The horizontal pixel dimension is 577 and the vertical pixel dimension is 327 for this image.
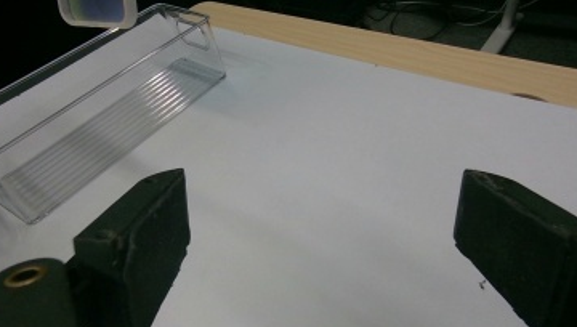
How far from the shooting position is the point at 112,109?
1.317 feet

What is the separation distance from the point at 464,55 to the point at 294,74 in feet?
0.646

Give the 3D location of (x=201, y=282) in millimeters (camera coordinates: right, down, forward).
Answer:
(-60, 83, 240)

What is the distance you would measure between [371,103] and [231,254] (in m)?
0.193

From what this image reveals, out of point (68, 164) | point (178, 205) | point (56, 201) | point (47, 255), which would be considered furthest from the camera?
point (68, 164)

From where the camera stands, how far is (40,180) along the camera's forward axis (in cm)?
34.1

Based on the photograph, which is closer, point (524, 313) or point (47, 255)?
point (524, 313)

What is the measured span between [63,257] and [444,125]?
0.332 m

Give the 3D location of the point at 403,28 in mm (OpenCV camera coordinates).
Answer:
(532, -628, 1610)

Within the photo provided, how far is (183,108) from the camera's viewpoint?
1.250 feet

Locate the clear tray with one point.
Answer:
(88, 125)

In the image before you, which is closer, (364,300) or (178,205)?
(178,205)

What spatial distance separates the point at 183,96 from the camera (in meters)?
0.395

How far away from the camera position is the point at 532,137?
10.80 inches

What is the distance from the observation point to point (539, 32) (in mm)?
1418

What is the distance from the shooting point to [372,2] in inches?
68.90

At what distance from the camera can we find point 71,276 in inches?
2.51

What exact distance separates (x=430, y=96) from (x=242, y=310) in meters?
0.250
